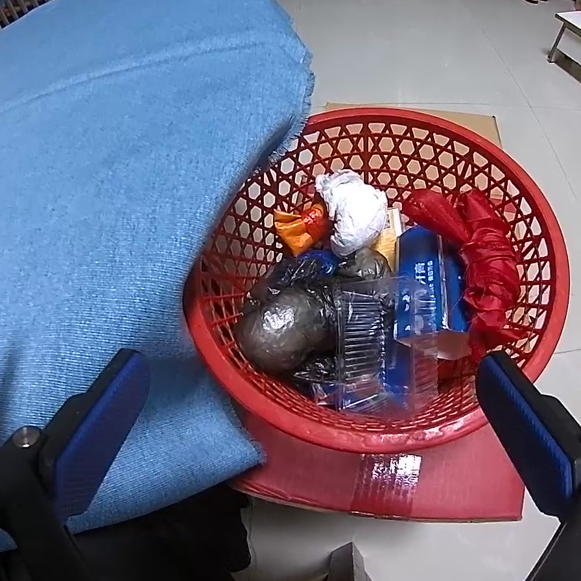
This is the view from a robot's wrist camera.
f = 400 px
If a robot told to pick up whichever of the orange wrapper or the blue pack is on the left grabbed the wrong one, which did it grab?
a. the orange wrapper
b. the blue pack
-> b. the blue pack
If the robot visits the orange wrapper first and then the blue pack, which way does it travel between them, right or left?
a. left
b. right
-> b. right
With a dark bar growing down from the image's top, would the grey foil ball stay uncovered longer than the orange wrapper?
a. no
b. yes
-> b. yes
